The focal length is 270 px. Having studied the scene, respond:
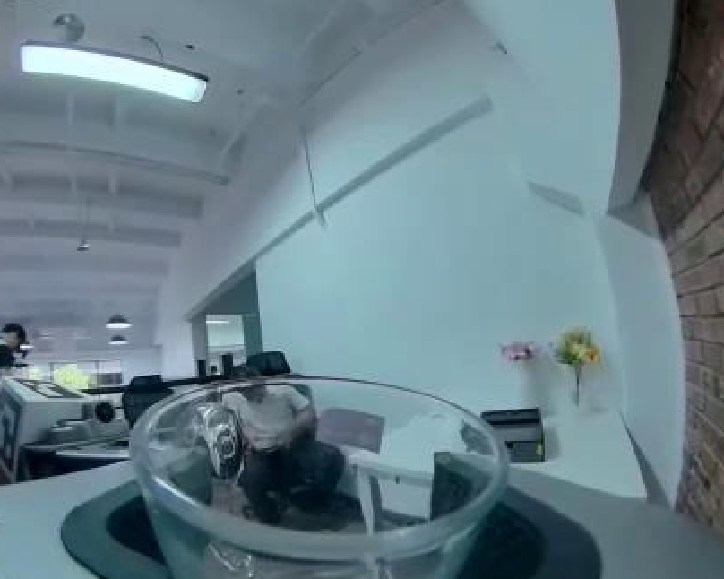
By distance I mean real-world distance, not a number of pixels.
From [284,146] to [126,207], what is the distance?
2.511 m

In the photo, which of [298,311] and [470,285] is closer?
[470,285]

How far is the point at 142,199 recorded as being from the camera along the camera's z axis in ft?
9.468

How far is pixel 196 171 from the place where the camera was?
254.9 cm

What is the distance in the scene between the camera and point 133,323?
4177 millimetres

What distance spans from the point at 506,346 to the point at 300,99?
7.479 feet

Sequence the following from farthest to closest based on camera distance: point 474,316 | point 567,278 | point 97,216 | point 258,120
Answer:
point 97,216 > point 258,120 > point 474,316 > point 567,278

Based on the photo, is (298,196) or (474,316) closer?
(474,316)

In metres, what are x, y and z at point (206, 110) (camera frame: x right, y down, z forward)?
(-1.372, -1.716, 2.043)

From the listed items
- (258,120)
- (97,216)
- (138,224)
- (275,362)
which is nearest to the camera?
(275,362)

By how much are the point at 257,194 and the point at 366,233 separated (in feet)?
4.631

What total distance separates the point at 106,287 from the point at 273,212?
4.370m

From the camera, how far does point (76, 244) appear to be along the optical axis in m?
2.892

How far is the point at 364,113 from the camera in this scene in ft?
5.108

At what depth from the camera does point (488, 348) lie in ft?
3.616

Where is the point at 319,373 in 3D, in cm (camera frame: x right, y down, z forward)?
(-28.4, 58.2, 179.0)

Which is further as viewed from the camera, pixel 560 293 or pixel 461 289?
pixel 461 289

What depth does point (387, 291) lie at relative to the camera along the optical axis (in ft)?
4.812

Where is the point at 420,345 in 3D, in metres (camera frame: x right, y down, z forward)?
(0.291, 0.271, 1.320)

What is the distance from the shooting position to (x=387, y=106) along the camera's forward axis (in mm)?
1444

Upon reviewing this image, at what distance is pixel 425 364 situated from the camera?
1.289 metres

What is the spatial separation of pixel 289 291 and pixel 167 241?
333.4cm

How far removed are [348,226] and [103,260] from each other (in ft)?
15.912
